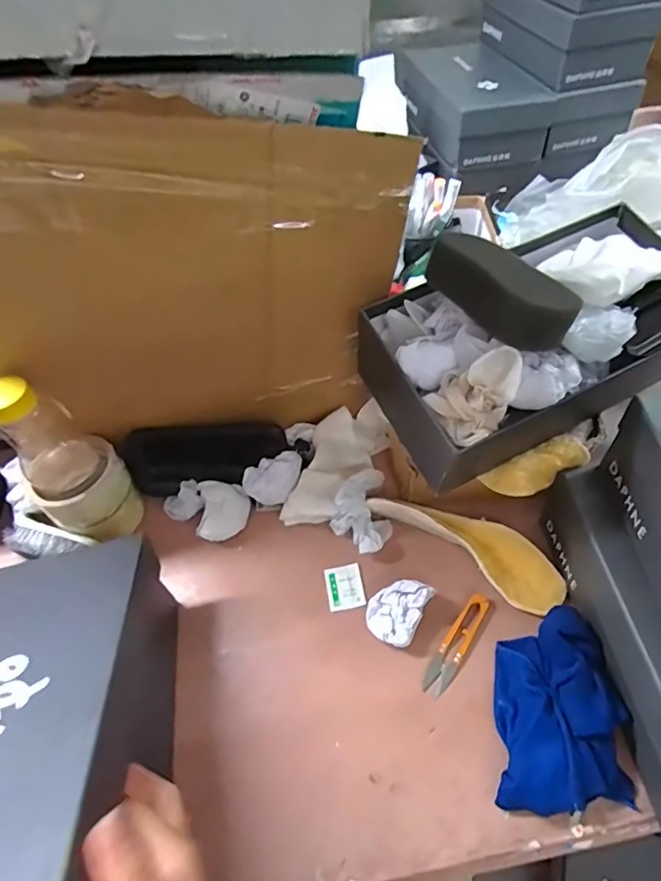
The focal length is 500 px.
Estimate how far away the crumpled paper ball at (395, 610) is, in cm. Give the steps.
Edge pixels: (414, 580), (384, 643)
Real size ~ 6.7 cm
Size in the image = sqrt((414 - 384)**2 + (643 - 580)**2) = 70 px
Distance from the camera = focal length * real size / size in the image = 500 * 6.7 / 70 = 47.9 cm
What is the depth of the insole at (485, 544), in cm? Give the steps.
Edge pixels: (375, 497), (548, 612)
Real size ~ 21.3 cm
Size in the image = sqrt((548 - 375)**2 + (612 - 497)**2) = 208 px
Distance from the camera = focal length * real size / size in the image = 500 * 21.3 / 208 = 51.2 cm
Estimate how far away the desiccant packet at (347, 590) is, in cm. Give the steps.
Edge pixels: (340, 566), (349, 610)
Real size ~ 4.5 cm
Size in the image = sqrt((349 - 340)**2 + (610 - 566)**2) = 45 px
Distance from the camera = focal length * real size / size in the image = 500 * 4.5 / 45 = 50.0 cm
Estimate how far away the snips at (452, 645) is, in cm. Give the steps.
Edge pixels: (485, 597), (427, 693)
Real size ~ 10.5 cm
Size in the image = sqrt((485 - 427)**2 + (693 - 597)**2) = 112 px
Distance from the camera = focal length * real size / size in the image = 500 * 10.5 / 112 = 46.9 cm
